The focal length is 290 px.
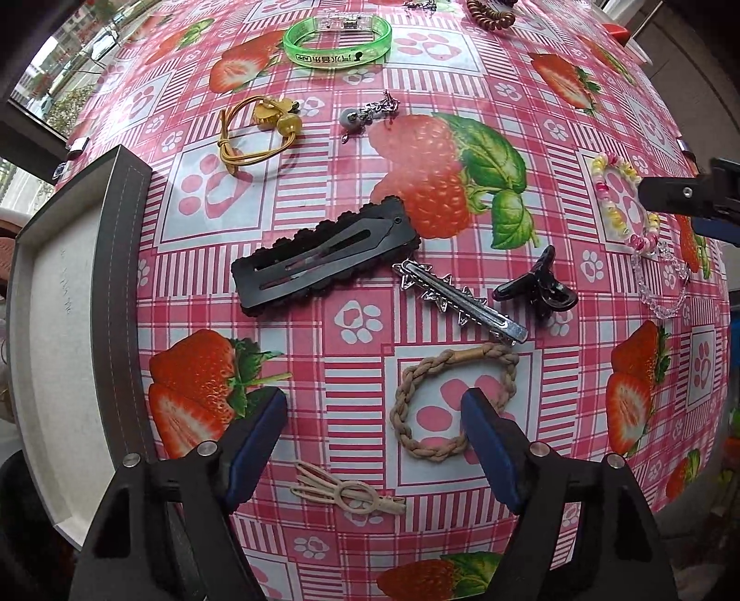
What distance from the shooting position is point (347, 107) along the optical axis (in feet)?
0.43

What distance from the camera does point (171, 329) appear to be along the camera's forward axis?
122mm

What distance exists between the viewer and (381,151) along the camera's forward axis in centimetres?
12.8

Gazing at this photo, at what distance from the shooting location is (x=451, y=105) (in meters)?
0.13

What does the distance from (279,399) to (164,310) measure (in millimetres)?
84

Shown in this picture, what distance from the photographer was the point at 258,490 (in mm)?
119

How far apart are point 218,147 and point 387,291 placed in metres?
0.13

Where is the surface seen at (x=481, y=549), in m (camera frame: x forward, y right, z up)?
(0.114, 0.062, -0.134)

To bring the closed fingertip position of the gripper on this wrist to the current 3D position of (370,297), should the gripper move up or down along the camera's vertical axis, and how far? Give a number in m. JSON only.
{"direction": "up", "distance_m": 0.043}

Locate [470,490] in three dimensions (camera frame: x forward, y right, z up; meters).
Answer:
(0.118, 0.049, -0.088)

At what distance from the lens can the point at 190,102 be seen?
133 mm

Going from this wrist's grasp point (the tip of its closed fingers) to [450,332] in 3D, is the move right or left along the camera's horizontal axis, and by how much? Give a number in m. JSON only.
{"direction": "right", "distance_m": 0.034}

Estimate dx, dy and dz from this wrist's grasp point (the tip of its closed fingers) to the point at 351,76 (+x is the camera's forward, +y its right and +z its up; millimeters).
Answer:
(2, -14, 186)

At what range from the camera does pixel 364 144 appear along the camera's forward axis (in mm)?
129

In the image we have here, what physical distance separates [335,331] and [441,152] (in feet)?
0.34

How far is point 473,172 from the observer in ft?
0.42

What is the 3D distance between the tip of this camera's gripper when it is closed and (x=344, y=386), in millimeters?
16

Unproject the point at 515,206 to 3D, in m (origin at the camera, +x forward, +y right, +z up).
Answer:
(0.126, 0.073, 0.056)

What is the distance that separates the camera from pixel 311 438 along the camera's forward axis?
120 millimetres

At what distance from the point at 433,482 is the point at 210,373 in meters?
0.12

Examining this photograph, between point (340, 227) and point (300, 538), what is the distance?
161 mm

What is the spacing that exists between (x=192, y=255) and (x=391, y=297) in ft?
0.34
